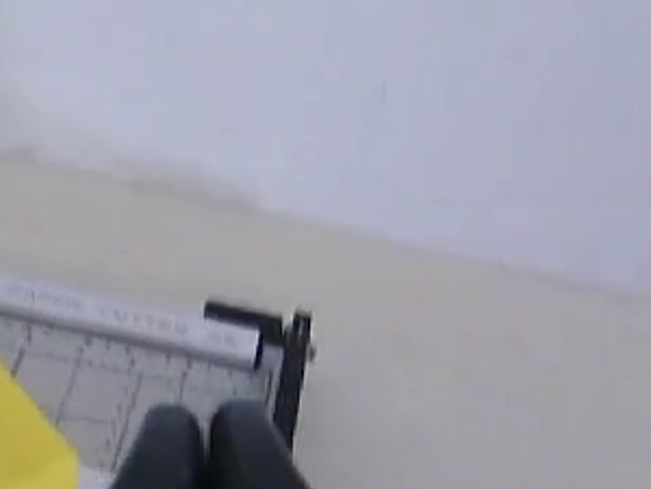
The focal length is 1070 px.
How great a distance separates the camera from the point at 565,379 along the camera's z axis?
0.608m

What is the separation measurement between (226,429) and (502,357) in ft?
1.683

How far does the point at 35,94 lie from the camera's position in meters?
0.629

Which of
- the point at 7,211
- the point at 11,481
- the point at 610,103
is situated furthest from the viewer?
the point at 7,211

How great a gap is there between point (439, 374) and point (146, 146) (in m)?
0.218

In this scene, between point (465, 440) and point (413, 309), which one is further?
point (413, 309)

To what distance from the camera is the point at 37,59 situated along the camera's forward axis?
0.613m

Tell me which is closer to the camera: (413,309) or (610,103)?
(610,103)

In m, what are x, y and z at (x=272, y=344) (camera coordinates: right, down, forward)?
(-0.026, 0.049, 0.531)

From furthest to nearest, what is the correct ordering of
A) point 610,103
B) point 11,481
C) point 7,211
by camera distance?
point 7,211 → point 610,103 → point 11,481

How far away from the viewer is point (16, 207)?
0.631m

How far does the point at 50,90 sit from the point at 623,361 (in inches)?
14.30

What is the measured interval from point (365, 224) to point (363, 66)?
0.114 meters

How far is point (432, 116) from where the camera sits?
597 mm

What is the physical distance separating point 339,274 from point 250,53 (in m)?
0.142

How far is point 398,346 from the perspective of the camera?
603mm

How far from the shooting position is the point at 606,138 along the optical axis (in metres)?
0.591

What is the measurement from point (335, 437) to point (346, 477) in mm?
23

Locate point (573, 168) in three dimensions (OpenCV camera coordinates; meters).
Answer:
(0.135, -0.042, 0.607)

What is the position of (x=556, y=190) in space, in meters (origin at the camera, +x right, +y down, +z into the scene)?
(0.128, -0.031, 0.619)

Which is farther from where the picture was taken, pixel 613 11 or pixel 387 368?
pixel 387 368

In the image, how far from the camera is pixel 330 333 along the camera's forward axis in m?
0.602

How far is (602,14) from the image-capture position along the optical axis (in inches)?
21.36
